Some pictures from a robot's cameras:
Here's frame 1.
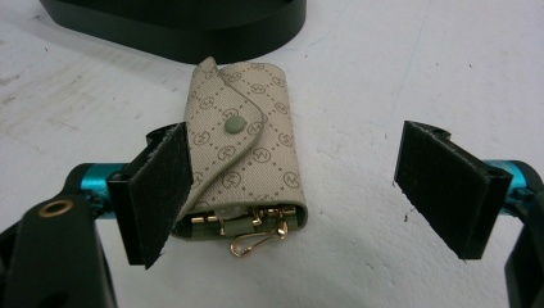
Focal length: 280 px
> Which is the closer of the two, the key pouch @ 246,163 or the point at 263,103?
key pouch @ 246,163
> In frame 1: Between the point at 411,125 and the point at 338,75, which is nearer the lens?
point at 411,125
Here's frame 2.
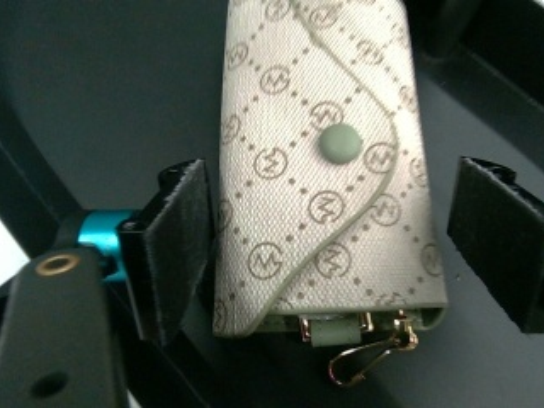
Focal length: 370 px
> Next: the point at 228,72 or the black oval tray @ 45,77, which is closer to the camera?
point at 228,72
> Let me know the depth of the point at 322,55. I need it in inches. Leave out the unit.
4.0
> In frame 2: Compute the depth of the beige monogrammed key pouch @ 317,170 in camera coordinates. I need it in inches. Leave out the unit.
3.6
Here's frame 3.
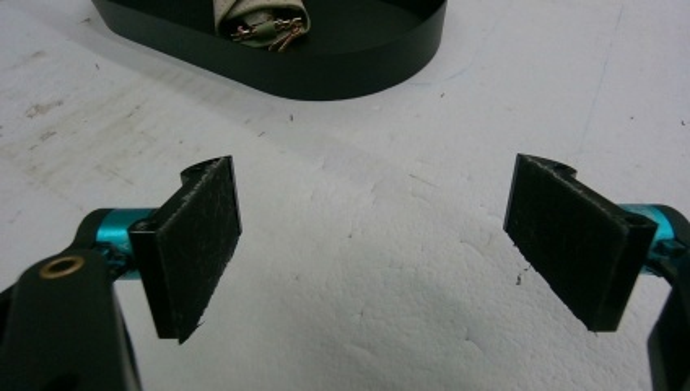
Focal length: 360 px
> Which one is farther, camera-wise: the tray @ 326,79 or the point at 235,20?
point at 235,20
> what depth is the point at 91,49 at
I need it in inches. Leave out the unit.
10.2
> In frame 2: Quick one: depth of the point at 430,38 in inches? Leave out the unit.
5.3
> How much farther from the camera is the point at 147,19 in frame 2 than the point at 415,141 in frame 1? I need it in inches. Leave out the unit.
2.2
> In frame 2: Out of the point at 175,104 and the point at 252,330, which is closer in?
point at 252,330
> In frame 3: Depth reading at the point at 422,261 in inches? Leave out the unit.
5.5
